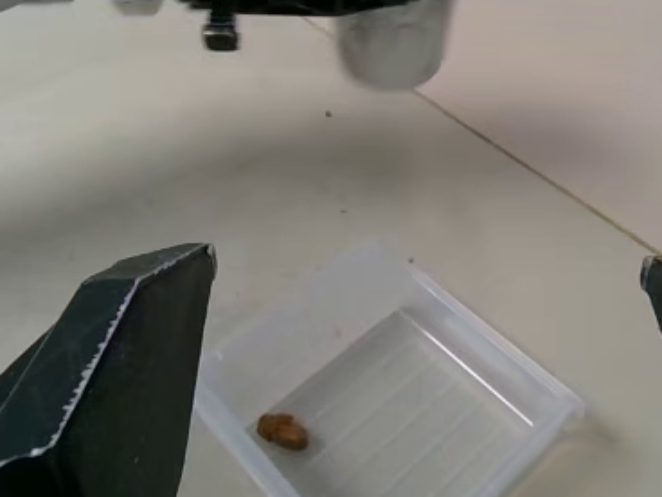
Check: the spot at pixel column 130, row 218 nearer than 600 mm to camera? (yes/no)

Yes

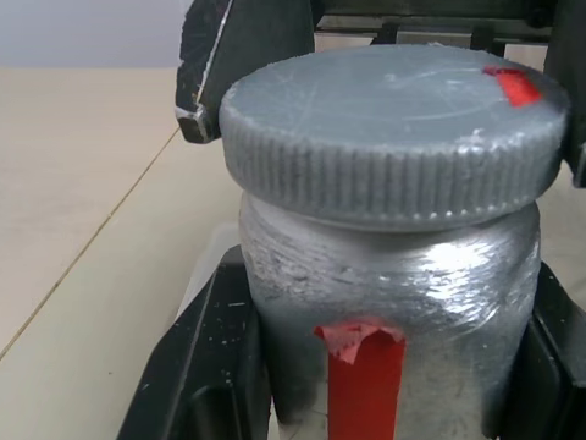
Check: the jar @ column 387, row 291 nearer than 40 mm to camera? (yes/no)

No

